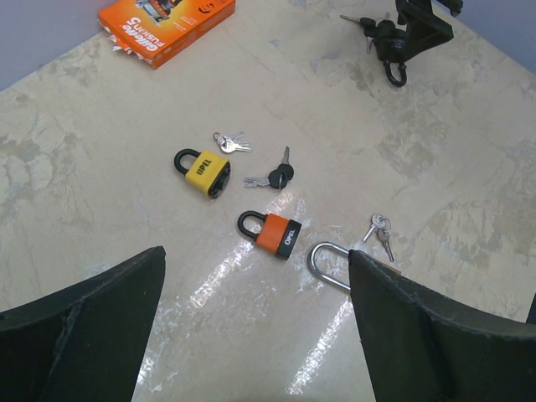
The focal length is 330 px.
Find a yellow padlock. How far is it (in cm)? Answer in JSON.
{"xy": [209, 173], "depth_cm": 37.9}
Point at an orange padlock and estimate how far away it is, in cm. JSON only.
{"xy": [278, 234], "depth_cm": 37.6}
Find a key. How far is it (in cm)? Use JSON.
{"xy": [278, 180], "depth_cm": 40.9}
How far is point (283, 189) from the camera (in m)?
0.42
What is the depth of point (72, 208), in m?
0.36
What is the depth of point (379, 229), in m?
0.43
